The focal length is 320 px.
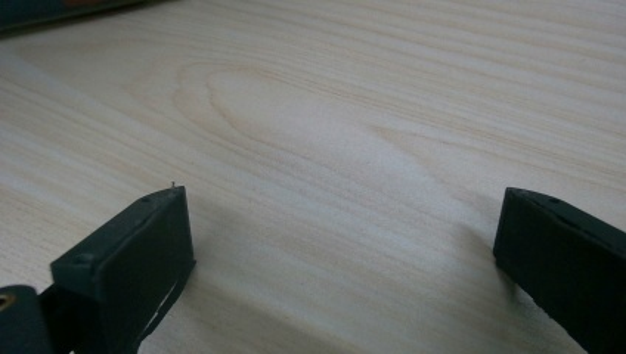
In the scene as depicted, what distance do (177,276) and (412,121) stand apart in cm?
9.3

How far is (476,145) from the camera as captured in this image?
0.115 m

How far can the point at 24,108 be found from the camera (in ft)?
0.410

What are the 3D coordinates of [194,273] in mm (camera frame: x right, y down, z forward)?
(-35, 29, 95)

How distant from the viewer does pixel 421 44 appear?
0.454 ft

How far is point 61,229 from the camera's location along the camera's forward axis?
4.01 inches

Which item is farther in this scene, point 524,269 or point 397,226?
point 397,226

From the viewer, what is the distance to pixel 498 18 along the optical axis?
0.480ft

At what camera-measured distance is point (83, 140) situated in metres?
0.118

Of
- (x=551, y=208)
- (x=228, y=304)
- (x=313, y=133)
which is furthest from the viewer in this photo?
(x=313, y=133)

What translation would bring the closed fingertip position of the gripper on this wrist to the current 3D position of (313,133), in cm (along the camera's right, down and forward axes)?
(-0.8, -2.2, 0.5)

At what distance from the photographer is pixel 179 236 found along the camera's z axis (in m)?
0.076

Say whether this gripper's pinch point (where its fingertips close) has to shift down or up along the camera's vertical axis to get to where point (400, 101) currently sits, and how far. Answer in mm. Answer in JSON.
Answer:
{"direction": "up", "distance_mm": 36}

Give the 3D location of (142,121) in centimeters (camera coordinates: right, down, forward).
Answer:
(-6.4, -2.1, 12.1)

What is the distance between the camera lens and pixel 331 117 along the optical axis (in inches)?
4.76

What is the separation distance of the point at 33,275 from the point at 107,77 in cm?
8.0

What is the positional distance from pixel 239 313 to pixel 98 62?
122 millimetres

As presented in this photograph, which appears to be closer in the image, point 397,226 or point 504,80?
point 397,226

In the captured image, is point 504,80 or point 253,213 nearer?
point 253,213

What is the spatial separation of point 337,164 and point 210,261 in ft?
0.169

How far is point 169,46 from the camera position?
14.0 cm

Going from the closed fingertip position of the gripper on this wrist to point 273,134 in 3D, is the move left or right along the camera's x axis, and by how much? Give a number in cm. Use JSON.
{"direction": "left", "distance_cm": 2.3}

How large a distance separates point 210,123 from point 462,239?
0.096 metres

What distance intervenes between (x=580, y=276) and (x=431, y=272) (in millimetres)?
39

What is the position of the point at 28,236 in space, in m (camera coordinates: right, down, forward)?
(-0.090, 0.019, 0.101)

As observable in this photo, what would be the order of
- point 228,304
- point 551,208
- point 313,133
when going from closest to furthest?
point 551,208
point 228,304
point 313,133

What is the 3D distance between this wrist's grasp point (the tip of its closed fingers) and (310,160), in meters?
0.016
